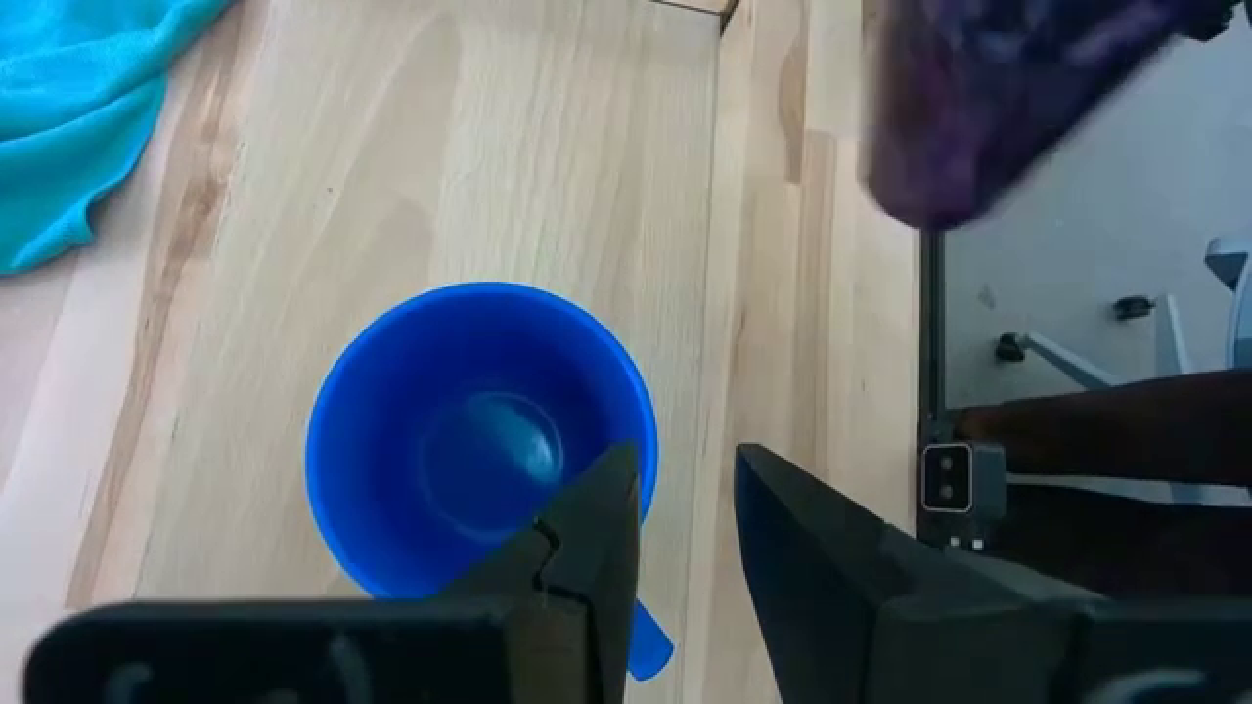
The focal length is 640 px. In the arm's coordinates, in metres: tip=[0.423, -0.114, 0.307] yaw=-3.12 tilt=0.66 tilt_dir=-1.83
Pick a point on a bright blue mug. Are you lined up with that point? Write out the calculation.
Bright blue mug: at (480, 440)
Going straight down, the gripper lands at: (547, 523)
Offset right in the image ≈ -0.039 m
Offset up in the image ≈ 0.025 m
Image right, in the arm's axes = (cos(yaw), sin(yaw)) = (cos(-3.12), sin(-3.12)) = (-1.000, -0.022)
Image up, in the arm's axes = (-sin(yaw), cos(yaw)) = (0.022, -1.000)
Move = offset right · image right + offset up · image up = -0.039 · (-1.000, -0.022) + 0.025 · (0.022, -1.000) = (0.040, -0.024) m
Target = tip + move = (0.423, -0.114) + (0.040, -0.024) = (0.463, -0.138) m
Distance to move = √(0.040² + (-0.024)²) = 0.047 m
Lined up (within 0.02 m)? 0.047 ≥ 0.02, so no
